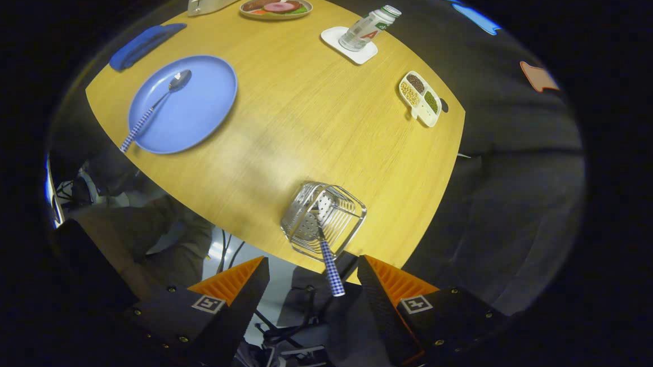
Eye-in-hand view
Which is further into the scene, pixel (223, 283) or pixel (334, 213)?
pixel (334, 213)

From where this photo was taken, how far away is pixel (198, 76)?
8.4 inches

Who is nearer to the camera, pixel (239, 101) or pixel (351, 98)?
pixel (239, 101)

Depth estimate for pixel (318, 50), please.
12.0 inches

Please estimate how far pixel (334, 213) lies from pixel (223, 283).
10.1 inches

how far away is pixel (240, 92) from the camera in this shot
10.1 inches

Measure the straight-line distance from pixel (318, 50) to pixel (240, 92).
8.2 inches

